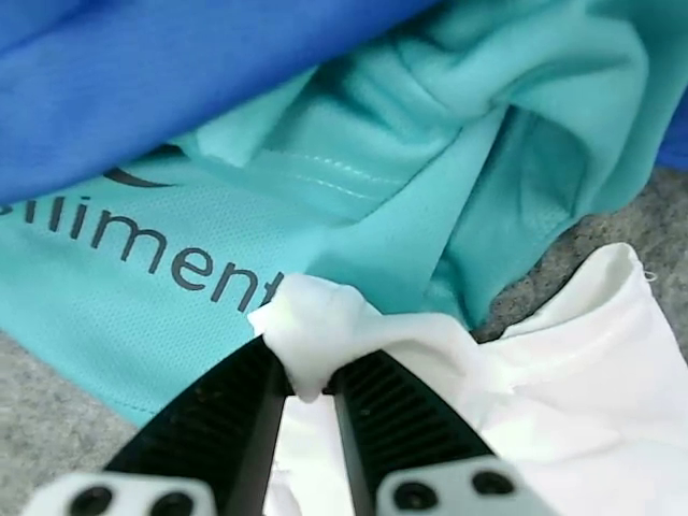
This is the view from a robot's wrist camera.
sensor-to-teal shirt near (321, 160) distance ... 0.106 m
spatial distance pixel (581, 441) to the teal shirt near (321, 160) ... 0.115 m
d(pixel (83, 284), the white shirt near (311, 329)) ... 0.070 m
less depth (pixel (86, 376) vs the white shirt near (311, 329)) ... The white shirt near (311, 329)
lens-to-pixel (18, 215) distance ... 0.135 m
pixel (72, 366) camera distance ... 0.146 m
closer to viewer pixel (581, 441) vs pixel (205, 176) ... Pixel (205, 176)
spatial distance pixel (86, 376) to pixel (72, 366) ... 0.005 m
